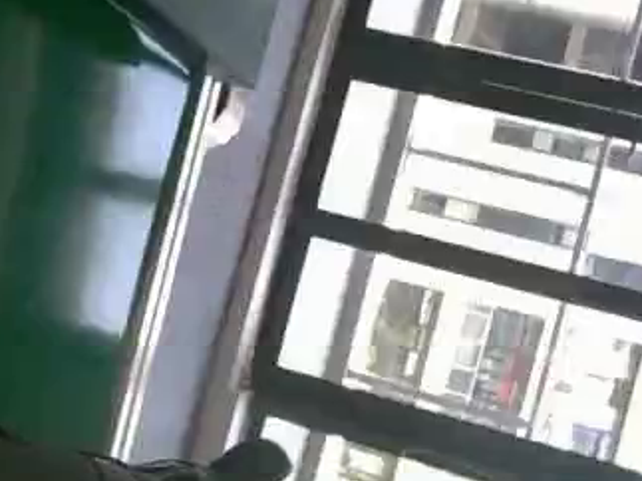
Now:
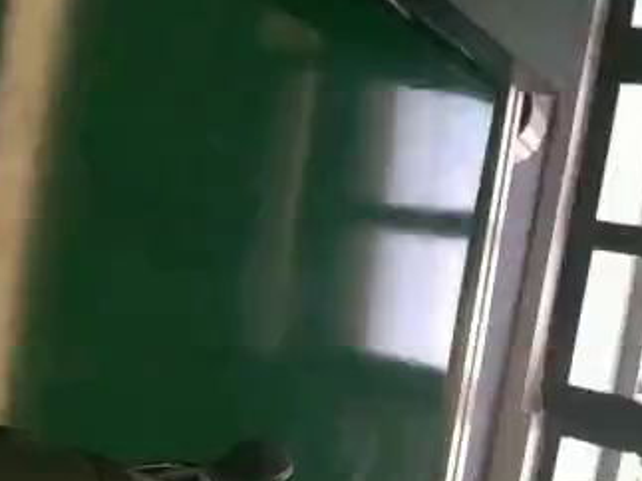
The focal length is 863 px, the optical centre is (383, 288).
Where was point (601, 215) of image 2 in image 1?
[323, 205]
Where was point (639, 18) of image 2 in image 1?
[373, 21]
